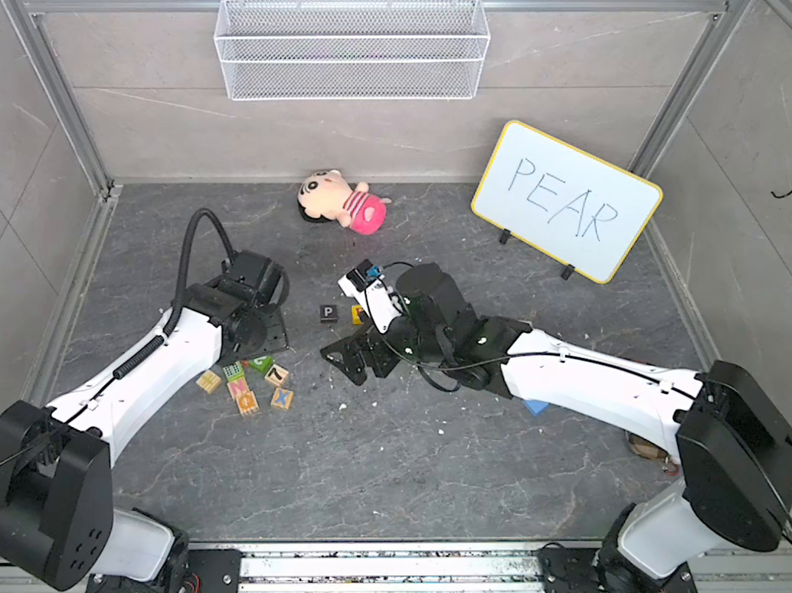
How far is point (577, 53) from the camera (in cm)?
103.8
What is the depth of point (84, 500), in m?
0.421
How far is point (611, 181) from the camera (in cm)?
97.7
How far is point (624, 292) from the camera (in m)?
1.061
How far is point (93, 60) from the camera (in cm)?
104.1
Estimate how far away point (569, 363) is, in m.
0.553
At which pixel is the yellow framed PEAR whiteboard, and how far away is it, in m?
(592, 216), 1.019 m
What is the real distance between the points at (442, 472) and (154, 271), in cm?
63.7
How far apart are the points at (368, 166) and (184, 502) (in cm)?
74.8
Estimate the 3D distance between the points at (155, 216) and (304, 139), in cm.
35.4
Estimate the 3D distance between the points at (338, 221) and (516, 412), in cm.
47.2
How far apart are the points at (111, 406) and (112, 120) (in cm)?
82.3
